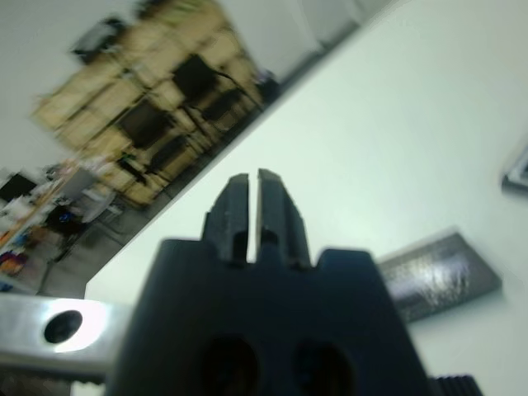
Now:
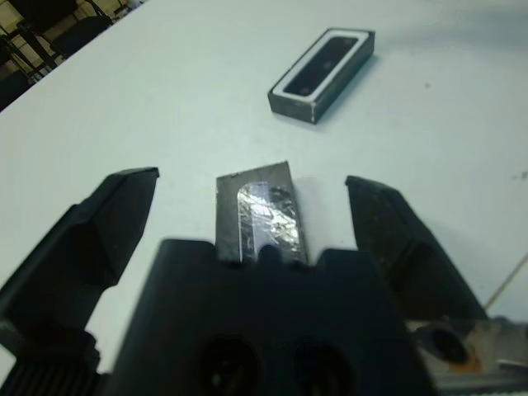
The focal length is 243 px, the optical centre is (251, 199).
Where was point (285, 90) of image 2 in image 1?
[522, 175]
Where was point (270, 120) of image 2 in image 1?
[498, 202]
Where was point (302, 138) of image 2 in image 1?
out of view
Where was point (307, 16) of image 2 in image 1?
[503, 87]
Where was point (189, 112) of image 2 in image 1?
[390, 188]
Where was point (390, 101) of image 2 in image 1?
out of view
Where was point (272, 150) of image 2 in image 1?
[513, 235]
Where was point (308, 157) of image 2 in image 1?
out of view
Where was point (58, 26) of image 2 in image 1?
[207, 100]
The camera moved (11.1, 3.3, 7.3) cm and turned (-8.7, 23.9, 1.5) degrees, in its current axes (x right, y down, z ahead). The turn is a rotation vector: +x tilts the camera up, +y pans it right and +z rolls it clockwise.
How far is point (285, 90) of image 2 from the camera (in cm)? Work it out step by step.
Match in image 1: (522, 175)
Lens distortion: too large to triangulate
Estimated depth: about 21.4 cm
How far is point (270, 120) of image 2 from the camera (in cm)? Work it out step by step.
Match in image 1: (498, 202)
Lens distortion: too large to triangulate
Estimated depth: about 23.7 cm
